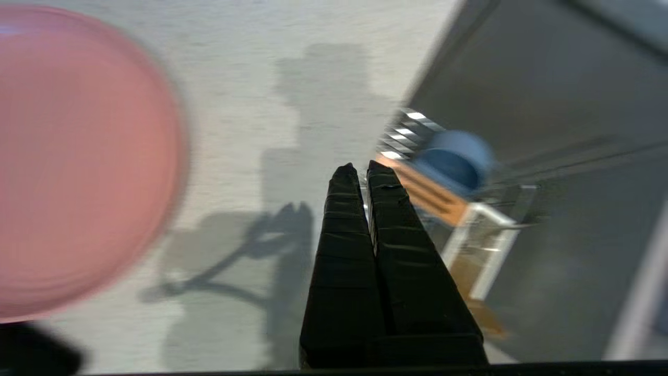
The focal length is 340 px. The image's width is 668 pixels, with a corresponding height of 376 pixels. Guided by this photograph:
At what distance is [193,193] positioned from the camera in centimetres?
21.4

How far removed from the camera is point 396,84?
224mm

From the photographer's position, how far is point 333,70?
223 mm

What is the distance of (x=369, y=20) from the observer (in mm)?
226

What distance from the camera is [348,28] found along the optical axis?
22.5cm

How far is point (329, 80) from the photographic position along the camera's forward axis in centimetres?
22.2

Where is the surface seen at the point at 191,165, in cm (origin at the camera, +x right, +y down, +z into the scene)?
(-8.9, -1.5, 21.6)

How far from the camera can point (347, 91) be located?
0.22 metres

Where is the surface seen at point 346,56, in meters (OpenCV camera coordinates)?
(0.010, -0.088, 0.224)

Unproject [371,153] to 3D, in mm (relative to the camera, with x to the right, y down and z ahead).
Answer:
(26, -23, 219)

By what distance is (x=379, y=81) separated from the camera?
224 millimetres

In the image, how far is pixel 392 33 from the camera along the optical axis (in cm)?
22.6
